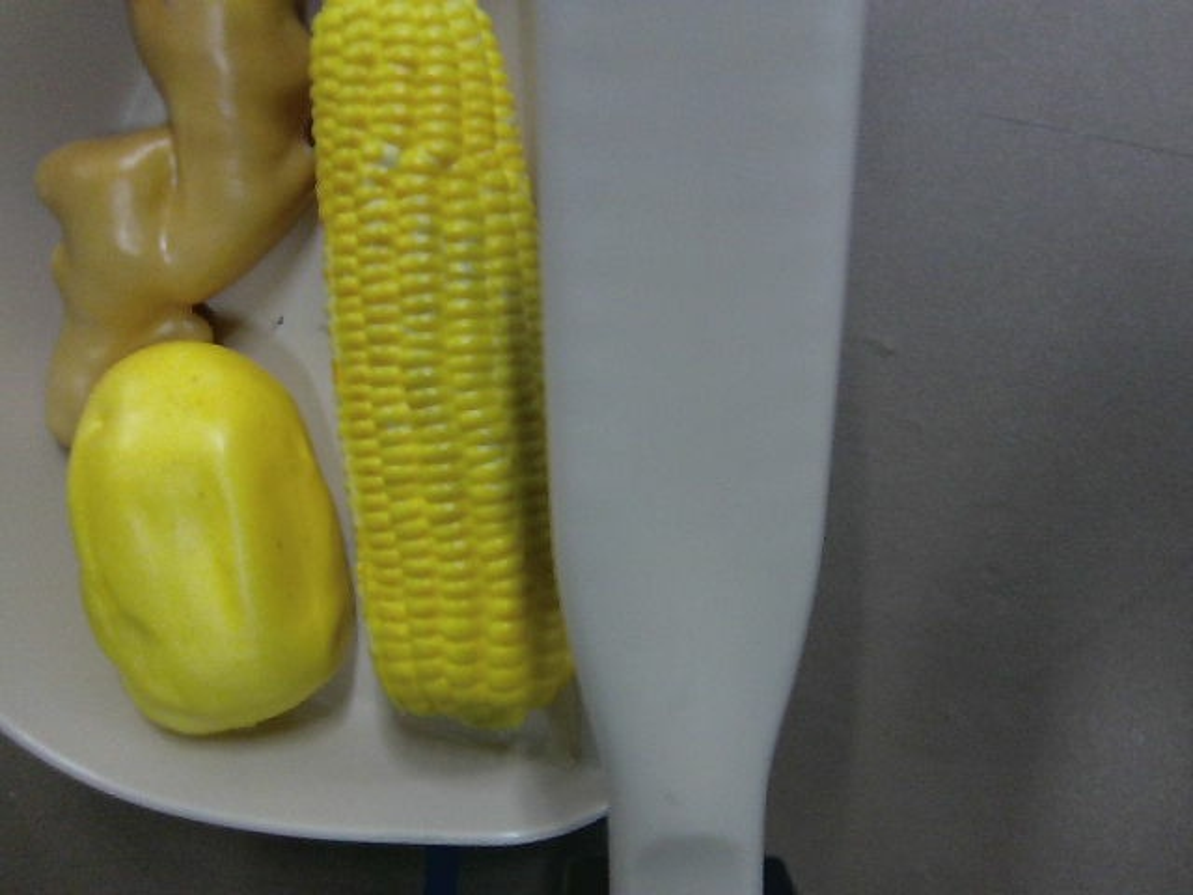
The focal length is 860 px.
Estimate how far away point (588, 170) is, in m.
0.100
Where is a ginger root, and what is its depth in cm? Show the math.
Location: (168, 209)
Edge pixels: (60, 224), (298, 215)
Size in the image = √((298 - 60)² + (224 - 215)²) = 238 px
Physical size ≈ 5.5 cm
Distance from the camera = focal length · physical size / size in the image = 860 · 5.5 / 238 = 19.9 cm
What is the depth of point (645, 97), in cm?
9.8
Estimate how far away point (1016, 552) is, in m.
0.208
